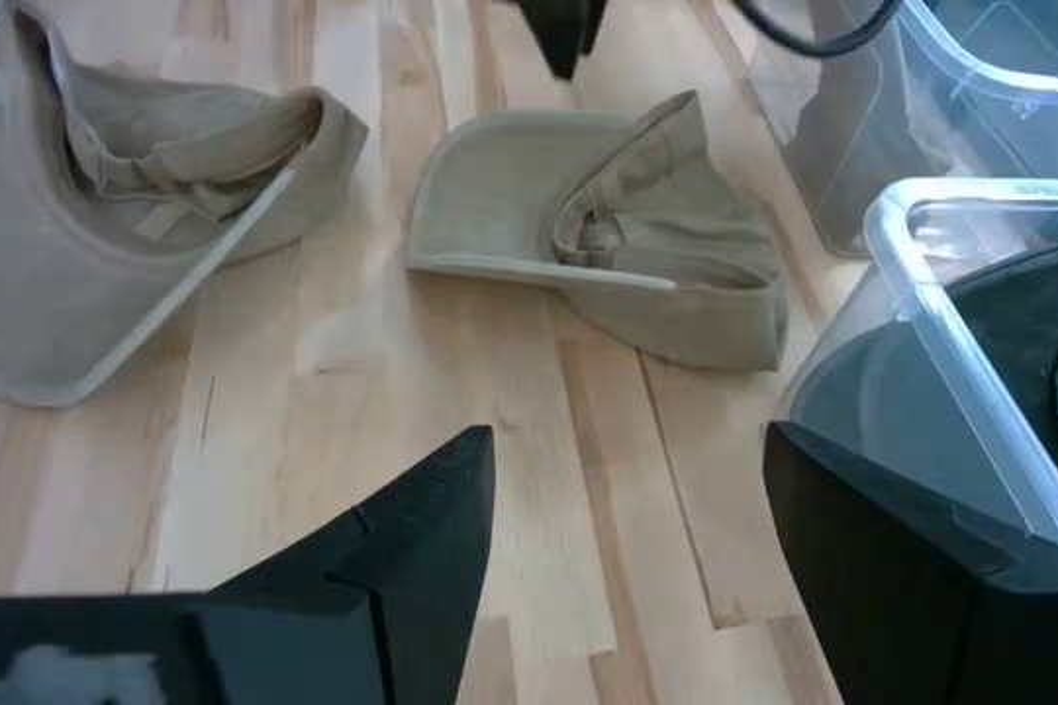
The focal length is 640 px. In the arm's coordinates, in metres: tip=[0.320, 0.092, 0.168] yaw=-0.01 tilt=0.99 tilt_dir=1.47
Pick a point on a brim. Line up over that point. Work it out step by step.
Brim: at (504, 159)
Spot straight below the gripper: (544, 660)
Offset right in the image ~ -0.036 m
Offset up in the image ~ 0.272 m
Image right, in the arm's axes = (cos(yaw), sin(yaw)) = (cos(-0.01), sin(-0.01)) = (1.000, -0.010)
Image up, in the arm's axes = (-sin(yaw), cos(yaw)) = (0.010, 1.000)
Move = offset right * image right + offset up * image up = -0.036 * (1.000, -0.010) + 0.272 * (0.010, 1.000) = (-0.033, 0.272) m
Target = tip + move = (0.320, 0.092) + (-0.033, 0.272) = (0.287, 0.364) m
Distance to move = sqrt((-0.033)**2 + 0.272**2) = 0.274 m
Lined up before the move (within 0.02 m)? 0.274 >= 0.02, so no
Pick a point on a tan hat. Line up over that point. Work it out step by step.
Tan hat: at (578, 202)
Spot straight below the gripper: (544, 660)
Offset right in the image ~ 0.011 m
Offset up in the image ~ 0.247 m
Image right, in the arm's axes = (cos(yaw), sin(yaw)) = (cos(-0.01), sin(-0.01)) = (1.000, -0.010)
Image up, in the arm's axes = (-sin(yaw), cos(yaw)) = (0.010, 1.000)
Move = offset right * image right + offset up * image up = 0.011 * (1.000, -0.010) + 0.247 * (0.010, 1.000) = (0.013, 0.247) m
Target = tip + move = (0.320, 0.092) + (0.013, 0.247) = (0.333, 0.339) m
Distance to move = sqrt(0.013**2 + 0.247**2) = 0.247 m
Lined up before the move (within 0.02 m)? 0.247 >= 0.02, so no
